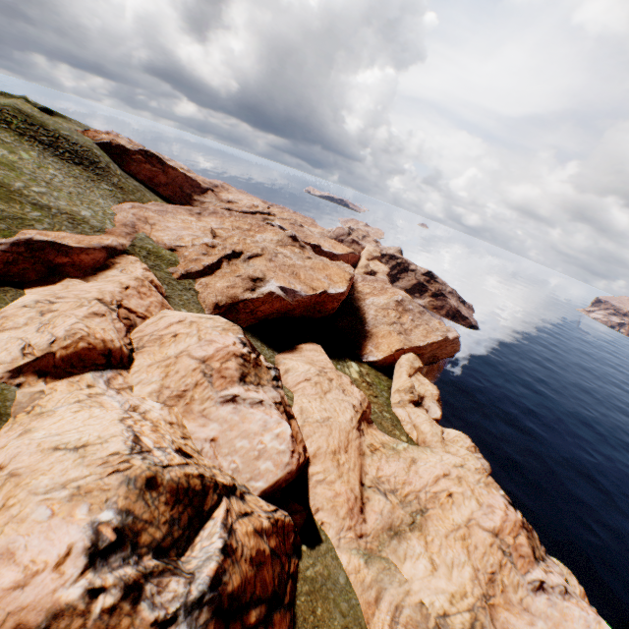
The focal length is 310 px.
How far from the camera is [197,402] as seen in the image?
21.7 m

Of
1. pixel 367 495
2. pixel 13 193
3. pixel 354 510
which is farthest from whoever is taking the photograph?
pixel 13 193

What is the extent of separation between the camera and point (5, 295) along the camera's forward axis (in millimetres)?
23484

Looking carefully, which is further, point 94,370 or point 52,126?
point 52,126

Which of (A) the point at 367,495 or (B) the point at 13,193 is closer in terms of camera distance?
(A) the point at 367,495

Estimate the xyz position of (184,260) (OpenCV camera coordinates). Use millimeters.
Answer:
(-17688, -7276, 42719)

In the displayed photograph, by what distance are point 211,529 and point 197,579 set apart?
7.82 ft

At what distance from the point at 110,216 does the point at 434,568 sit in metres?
51.6

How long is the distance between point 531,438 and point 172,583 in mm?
59880

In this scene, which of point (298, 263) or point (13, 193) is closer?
point (13, 193)

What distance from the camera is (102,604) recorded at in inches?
346

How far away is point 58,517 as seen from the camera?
1013cm

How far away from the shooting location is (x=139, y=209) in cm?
4881

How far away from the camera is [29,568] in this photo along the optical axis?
905 centimetres

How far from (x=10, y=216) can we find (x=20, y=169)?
1429cm

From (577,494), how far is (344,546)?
43.2 m

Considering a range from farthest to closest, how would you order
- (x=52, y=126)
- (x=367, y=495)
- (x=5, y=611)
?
(x=52, y=126) → (x=367, y=495) → (x=5, y=611)

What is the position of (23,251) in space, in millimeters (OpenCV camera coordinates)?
(-23714, -5159, 25594)

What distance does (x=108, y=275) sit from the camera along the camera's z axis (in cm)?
3108

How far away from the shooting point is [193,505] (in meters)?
13.1

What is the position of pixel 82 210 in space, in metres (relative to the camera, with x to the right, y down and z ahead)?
(-28.82, -12.86, 39.00)

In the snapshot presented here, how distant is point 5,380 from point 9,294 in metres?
10.2

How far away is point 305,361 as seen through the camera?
122 feet
